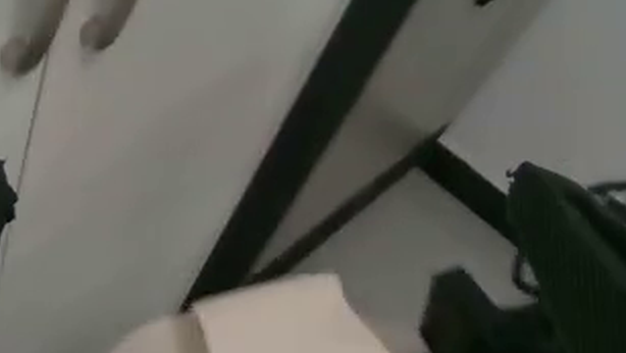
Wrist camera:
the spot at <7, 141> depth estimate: 30.6 centimetres
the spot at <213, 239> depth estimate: 64.1 centimetres
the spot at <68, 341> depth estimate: 50.3 centimetres
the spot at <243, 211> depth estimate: 63.1 centimetres
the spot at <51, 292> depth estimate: 42.8 centimetres
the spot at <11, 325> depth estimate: 40.8 centimetres
